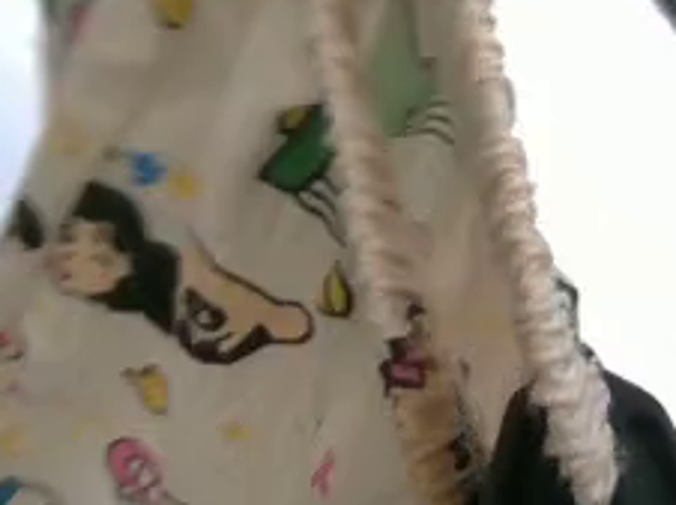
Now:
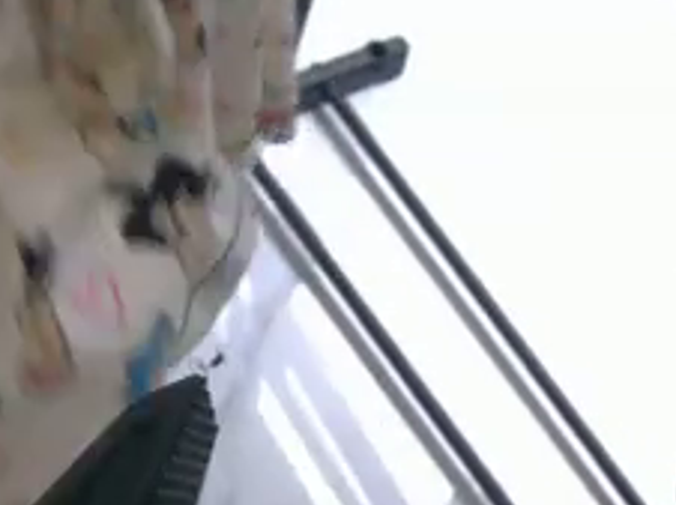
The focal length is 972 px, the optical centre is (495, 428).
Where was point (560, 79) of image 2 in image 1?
[542, 106]
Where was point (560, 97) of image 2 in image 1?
[543, 124]
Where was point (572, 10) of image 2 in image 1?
[553, 36]
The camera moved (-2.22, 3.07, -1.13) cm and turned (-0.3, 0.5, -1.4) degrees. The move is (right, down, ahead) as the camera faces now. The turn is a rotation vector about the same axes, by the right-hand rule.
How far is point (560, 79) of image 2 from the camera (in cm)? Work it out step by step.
In image 1: (542, 106)
Lens distortion: small
Corrected for the turn = (542, 106) rotated by (0.3, -0.5, 1.4) degrees = (542, 102)
Parallax in y = 102 − 79 = 23 px
Pixels from centre = 102 − 428 = -326 px
Depth = (focal length × move down − pixels from centre × move ahead) ÷ parallax = (972 × 3.07 − (-326) × (-1.13)) ÷ 23 = (2984.04 − 368.38) ÷ 23 = 2615.66 ÷ 23 = 113.7 cm
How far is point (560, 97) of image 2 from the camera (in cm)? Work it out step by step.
In image 1: (543, 124)
Lens distortion: small
Corrected for the turn = (543, 124) rotated by (0.3, -0.5, 1.4) degrees = (542, 120)
Parallax in y = 120 − 97 = 23 px
Pixels from centre = 120 − 428 = -308 px
Depth = (focal length × move down − pixels from centre × move ahead) ÷ parallax = (972 × 3.07 − (-308) × (-1.13)) ÷ 23 = (2984.04 − 348.04) ÷ 23 = 2636 ÷ 23 = 114.6 cm
